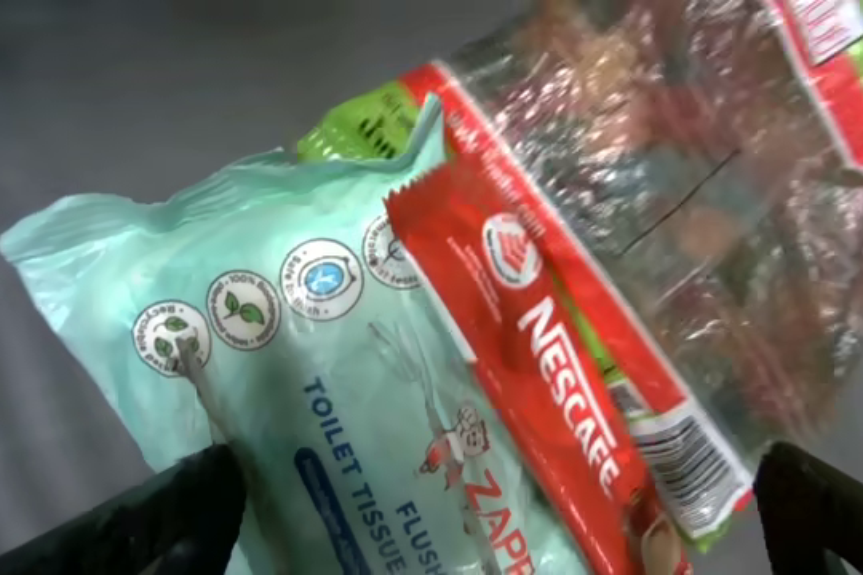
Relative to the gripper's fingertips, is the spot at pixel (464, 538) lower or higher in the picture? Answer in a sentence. In the picture, the spot at pixel (464, 538) appears lower than the gripper's fingertips.
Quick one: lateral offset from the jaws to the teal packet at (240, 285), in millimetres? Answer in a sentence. The side offset from the fingertips to the teal packet at (240, 285) works out to 45 millimetres to the left.
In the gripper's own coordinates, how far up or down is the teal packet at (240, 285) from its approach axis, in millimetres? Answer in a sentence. The TCP, moving up or down in the gripper's own frame to center on the teal packet at (240, 285), needs to go 33 millimetres up.
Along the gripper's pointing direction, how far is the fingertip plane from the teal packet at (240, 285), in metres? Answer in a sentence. Measured along the approach axis, the fingertips are short of the teal packet at (240, 285) by 0.010 metres.
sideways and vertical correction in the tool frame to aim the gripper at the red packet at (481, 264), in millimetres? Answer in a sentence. To line the gripper up with the red packet at (481, 264) in its own frame, it should move 3 millimetres to the left and 34 millimetres up.
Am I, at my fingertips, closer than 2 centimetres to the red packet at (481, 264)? no
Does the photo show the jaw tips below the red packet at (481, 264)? Yes.
